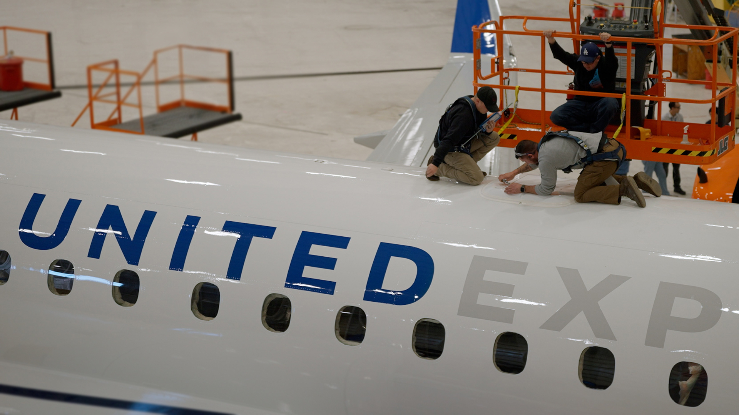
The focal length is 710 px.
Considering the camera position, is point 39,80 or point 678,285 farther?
point 39,80

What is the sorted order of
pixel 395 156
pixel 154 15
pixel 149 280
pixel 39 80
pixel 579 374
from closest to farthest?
pixel 579 374 → pixel 149 280 → pixel 395 156 → pixel 39 80 → pixel 154 15

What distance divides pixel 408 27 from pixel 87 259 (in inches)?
1167

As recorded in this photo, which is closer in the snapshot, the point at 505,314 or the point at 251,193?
the point at 505,314

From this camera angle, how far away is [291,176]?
830 cm

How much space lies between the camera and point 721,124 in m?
9.16

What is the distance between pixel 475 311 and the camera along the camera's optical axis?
22.3 feet

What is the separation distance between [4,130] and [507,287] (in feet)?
23.0

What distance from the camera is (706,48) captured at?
11820 mm

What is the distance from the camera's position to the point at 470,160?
812 centimetres

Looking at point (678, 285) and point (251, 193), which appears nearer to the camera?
point (678, 285)

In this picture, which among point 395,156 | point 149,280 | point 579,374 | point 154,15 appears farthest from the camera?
point 154,15

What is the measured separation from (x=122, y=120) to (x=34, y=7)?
20423 mm

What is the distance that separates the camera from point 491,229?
7309 mm

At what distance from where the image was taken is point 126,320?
7.67m

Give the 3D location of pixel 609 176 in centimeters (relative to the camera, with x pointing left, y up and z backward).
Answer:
(-256, 34, -762)

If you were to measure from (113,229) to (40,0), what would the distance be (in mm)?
37115

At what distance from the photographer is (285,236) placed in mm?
7566

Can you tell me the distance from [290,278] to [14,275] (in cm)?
332

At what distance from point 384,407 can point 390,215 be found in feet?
6.48

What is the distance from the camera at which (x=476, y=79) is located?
31.6ft

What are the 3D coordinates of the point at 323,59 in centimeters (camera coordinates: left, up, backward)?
(199, 635, -3053)

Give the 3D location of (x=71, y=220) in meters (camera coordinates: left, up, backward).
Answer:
(3.41, -0.15, -8.14)
